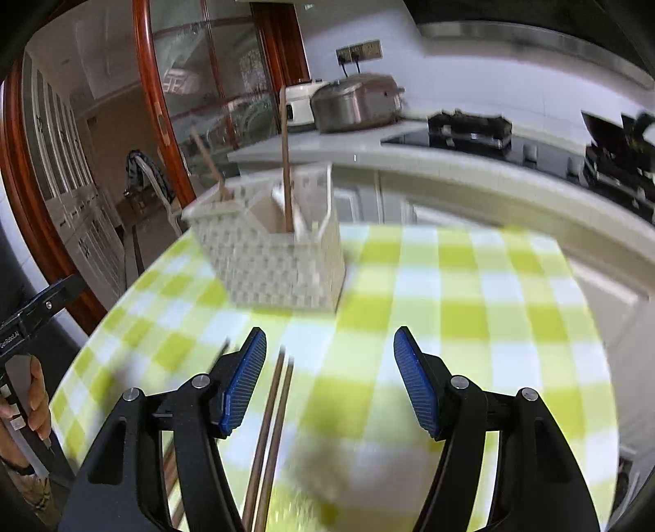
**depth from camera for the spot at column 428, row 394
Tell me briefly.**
Maybe 7.2 centimeters.

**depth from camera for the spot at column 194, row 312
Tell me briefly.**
Maybe 33.1 centimeters.

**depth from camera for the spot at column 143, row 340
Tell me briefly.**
Maybe 29.9 centimeters.

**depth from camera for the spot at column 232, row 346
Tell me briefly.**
Maybe 27.3 centimeters.

